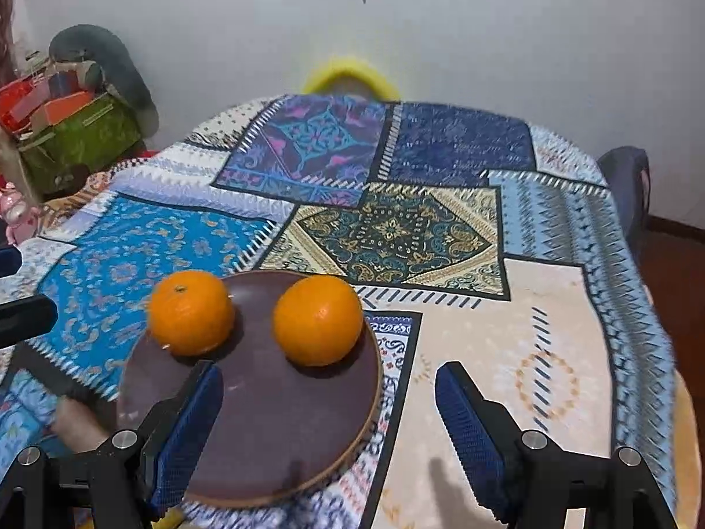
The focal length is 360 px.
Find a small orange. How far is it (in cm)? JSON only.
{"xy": [319, 315], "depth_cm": 22.5}
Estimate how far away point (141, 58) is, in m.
1.197
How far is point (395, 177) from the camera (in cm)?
44.3
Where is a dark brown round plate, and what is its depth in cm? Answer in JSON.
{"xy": [287, 425], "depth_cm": 22.4}
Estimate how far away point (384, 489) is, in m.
0.195
